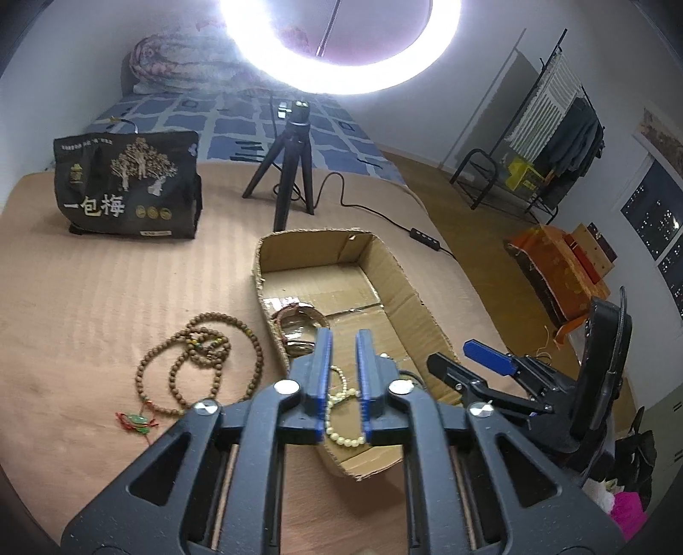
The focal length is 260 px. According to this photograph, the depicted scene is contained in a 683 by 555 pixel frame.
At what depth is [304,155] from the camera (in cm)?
34.2

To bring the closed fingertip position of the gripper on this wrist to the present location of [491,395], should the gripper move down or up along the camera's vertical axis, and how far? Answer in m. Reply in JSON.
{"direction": "down", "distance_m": 0.049}

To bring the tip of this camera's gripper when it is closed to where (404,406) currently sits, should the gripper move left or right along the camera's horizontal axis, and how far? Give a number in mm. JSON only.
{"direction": "right", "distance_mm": 19}

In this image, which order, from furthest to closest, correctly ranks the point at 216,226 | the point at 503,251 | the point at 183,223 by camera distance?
1. the point at 503,251
2. the point at 216,226
3. the point at 183,223

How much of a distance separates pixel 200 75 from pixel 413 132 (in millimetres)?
1514

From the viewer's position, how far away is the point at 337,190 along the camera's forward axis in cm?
52.4

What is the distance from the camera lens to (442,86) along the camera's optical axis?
1423 mm

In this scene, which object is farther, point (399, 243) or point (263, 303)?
point (399, 243)

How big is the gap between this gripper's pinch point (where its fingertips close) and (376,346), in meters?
0.196

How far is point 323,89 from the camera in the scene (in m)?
0.251

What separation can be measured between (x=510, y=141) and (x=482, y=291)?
120.0cm

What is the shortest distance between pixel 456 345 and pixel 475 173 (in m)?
2.288

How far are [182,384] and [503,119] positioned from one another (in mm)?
2584

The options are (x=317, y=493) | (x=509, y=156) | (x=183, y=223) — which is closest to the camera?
(x=317, y=493)

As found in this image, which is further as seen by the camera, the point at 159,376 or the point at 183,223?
the point at 183,223

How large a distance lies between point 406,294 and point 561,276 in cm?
147.0

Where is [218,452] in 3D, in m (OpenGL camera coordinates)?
(-0.034, -0.050, -0.053)

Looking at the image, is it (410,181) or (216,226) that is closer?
(216,226)

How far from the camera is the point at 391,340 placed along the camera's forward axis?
32.7 cm

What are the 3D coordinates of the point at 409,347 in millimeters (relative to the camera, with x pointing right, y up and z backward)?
(85, -100, -319)

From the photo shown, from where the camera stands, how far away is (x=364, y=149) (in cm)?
79.1

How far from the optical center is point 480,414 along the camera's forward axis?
0.062 meters

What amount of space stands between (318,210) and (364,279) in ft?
0.539

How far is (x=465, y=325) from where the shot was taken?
1.329 ft

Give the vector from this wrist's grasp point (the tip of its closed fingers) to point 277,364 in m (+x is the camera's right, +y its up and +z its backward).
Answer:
(-0.068, -0.065, -0.127)

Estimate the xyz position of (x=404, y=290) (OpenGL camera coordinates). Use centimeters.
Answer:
(7.8, -2.6, -32.6)

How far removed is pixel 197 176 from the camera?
273 millimetres
